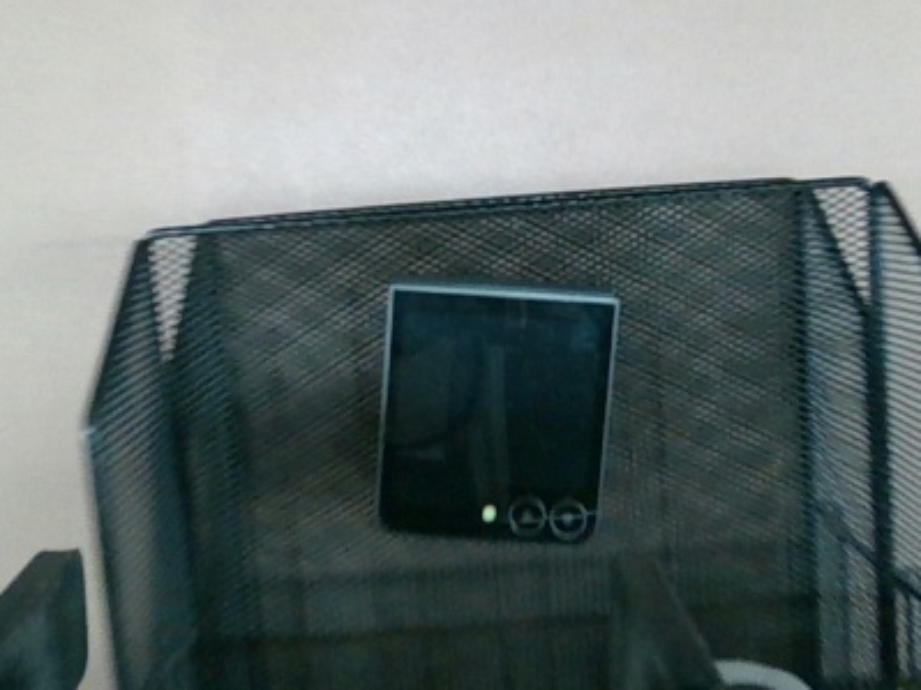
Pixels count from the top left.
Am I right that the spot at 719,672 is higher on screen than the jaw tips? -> no
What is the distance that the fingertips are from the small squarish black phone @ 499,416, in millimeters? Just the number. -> 129
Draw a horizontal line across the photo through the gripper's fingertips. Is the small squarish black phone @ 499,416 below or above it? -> above
